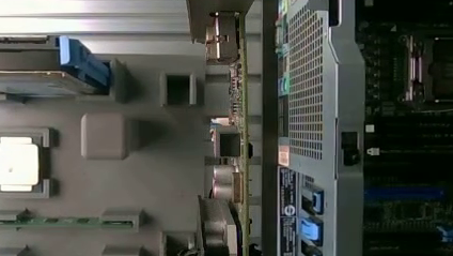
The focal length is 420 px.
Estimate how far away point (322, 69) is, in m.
0.27
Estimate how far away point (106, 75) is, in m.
0.36
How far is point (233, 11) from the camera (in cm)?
14.2
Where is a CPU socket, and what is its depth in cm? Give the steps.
Location: (451, 62)
Opposite edges: (451, 30), (452, 106)
Size in the image = sqrt((452 - 451)^2 + (106 - 30)^2) = 76 px
Real size: about 7.2 cm
Depth = focal length * real size / size in the image = 420 * 7.2 / 76 = 39.8 cm
